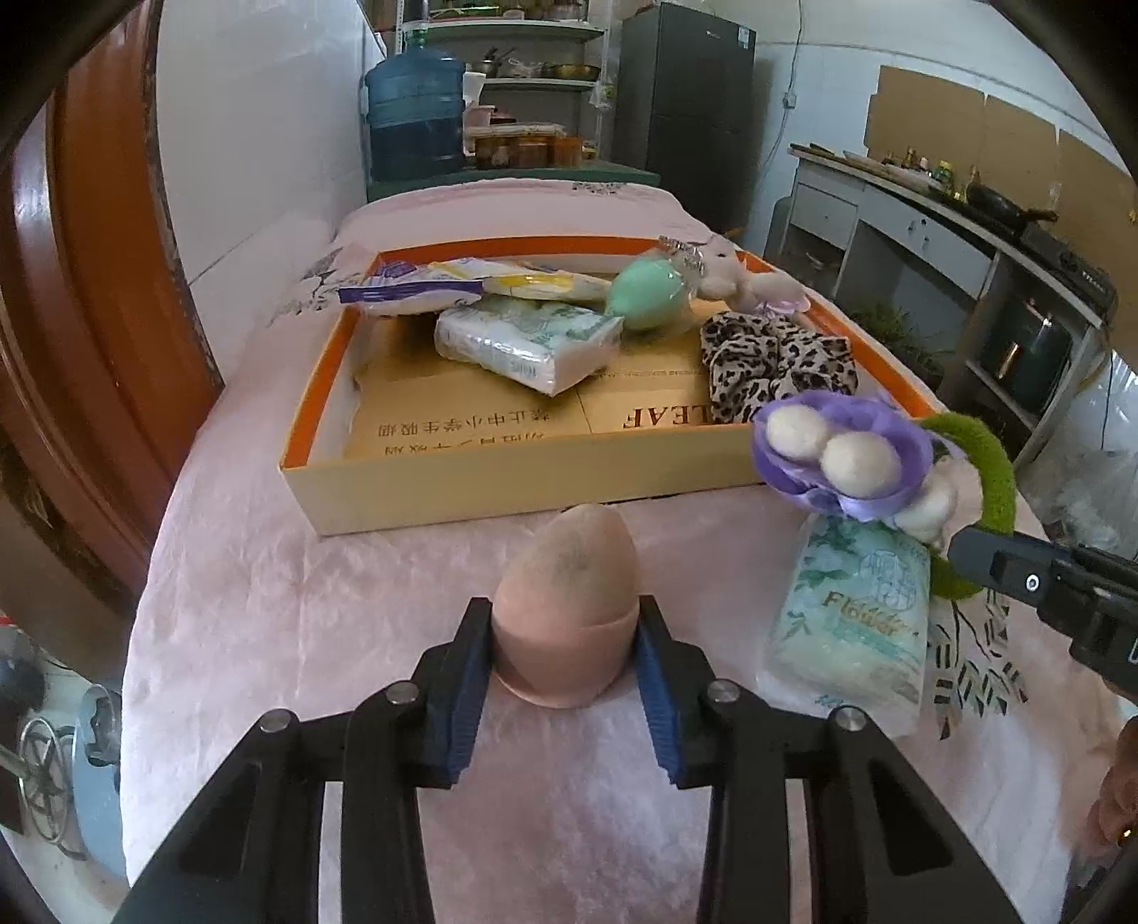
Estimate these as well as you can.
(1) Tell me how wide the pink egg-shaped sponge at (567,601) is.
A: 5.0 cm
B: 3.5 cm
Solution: B: 3.5 cm
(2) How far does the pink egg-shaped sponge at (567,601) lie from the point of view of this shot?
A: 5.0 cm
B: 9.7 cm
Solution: B: 9.7 cm
